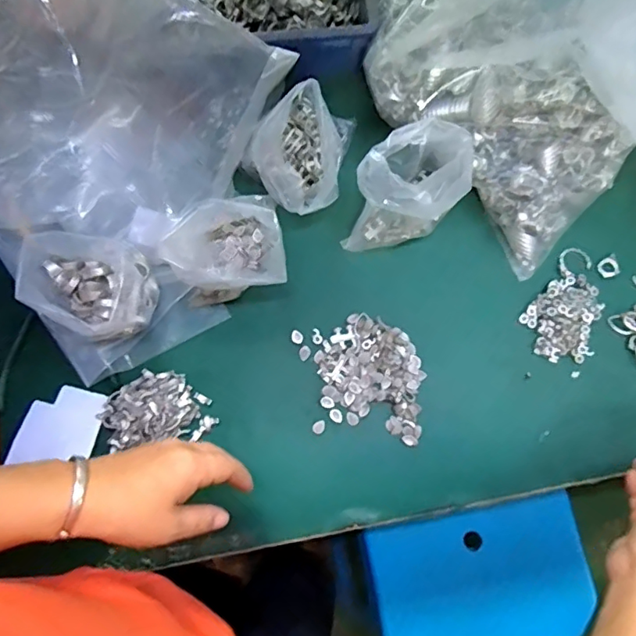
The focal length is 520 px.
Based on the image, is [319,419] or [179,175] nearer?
[319,419]

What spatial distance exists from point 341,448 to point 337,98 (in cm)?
37.1

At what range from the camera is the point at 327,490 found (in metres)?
0.487

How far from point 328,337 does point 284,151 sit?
18.7 cm

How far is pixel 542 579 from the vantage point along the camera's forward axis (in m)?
0.693

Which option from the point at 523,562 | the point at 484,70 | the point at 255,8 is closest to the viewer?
the point at 484,70

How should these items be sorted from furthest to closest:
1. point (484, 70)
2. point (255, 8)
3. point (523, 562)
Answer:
1. point (523, 562)
2. point (255, 8)
3. point (484, 70)

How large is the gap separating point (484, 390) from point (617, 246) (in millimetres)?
210

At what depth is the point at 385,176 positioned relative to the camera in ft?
1.462

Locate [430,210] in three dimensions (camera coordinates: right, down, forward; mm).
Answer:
(100, -95, 466)

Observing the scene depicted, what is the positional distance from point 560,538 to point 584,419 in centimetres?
28.9

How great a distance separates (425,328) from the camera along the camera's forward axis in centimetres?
52.3

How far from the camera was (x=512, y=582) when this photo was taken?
0.697 metres

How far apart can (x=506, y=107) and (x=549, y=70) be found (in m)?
0.044

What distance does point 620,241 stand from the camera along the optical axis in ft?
1.784

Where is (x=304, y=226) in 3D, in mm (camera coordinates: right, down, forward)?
(-14, -95, 545)

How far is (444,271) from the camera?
0.538m

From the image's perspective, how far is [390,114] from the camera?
52.5 cm

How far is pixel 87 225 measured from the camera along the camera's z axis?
0.521 m

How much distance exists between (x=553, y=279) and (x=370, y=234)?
19.0cm

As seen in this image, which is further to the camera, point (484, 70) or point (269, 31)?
point (269, 31)

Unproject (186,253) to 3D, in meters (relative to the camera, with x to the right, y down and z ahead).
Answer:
(-0.119, -0.058, 0.472)

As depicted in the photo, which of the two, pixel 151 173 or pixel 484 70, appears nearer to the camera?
pixel 484 70
